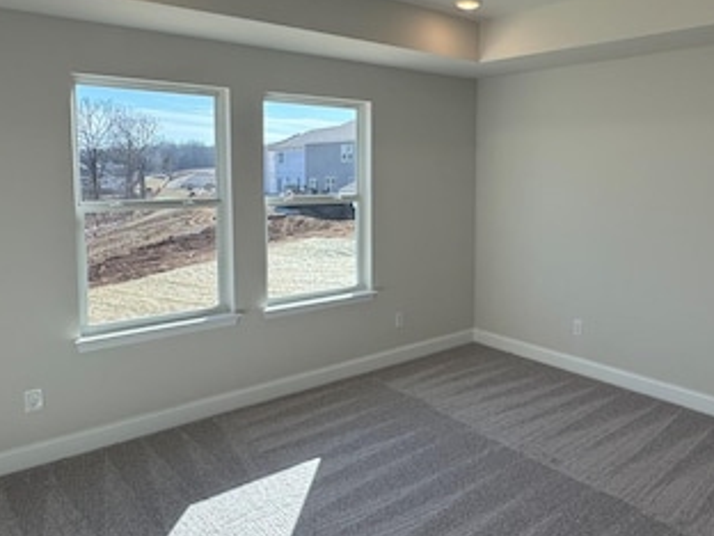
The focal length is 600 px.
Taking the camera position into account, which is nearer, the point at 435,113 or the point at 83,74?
the point at 83,74

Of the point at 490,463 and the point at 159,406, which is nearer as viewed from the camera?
the point at 490,463

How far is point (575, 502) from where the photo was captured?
2.76 m

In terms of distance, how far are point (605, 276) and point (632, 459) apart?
4.69 ft

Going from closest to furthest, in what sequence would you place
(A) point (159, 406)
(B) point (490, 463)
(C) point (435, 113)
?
1. (B) point (490, 463)
2. (A) point (159, 406)
3. (C) point (435, 113)

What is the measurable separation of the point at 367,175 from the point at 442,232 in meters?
0.86

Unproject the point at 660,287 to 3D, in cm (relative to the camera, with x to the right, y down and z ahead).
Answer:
(204, 13, 378)

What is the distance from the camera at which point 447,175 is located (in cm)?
484

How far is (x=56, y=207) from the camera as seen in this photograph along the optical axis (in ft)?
11.0

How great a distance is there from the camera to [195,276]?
391cm

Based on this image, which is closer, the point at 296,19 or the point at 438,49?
the point at 296,19

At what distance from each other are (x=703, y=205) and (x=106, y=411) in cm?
369

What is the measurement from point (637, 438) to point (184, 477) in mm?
2427

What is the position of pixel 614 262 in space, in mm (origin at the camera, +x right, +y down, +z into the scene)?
(1838, -41, 4039)

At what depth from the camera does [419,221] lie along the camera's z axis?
475 centimetres

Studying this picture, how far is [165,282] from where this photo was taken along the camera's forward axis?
3797 millimetres

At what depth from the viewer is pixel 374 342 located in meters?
4.66

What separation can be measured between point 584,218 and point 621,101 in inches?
34.4

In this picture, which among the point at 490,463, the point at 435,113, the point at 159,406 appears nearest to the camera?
the point at 490,463

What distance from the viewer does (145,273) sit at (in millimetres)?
3728

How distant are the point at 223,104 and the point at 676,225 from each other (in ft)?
9.76

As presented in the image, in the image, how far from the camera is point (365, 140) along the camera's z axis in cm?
445

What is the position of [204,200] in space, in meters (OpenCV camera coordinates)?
(-0.89, -0.43, 3.83)
